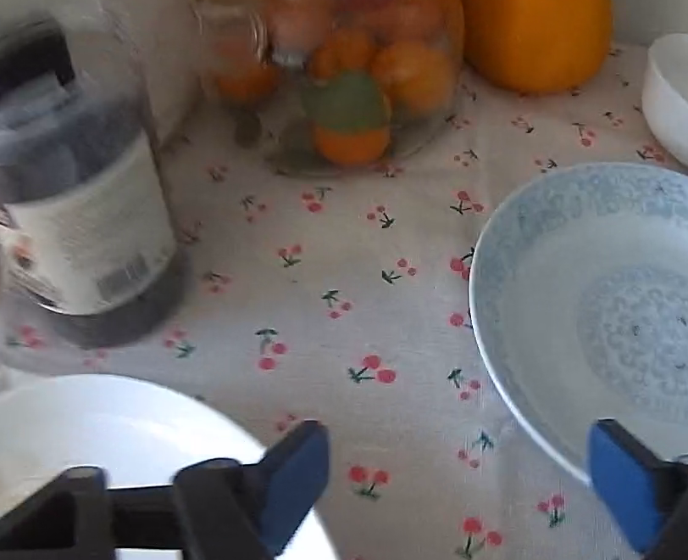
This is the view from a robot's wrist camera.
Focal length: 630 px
### What's the z-distance of the dark jar from the camera? Tell me briefly.
18.2 cm, roughly.

### Can you see a blue-patterned plate? (yes/no)
yes

### The point at x=223, y=141 is how far from the point at x=526, y=143? Tell me briefly.
It comes to 16.0 cm.

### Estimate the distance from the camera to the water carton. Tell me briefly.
I don't see a water carton.

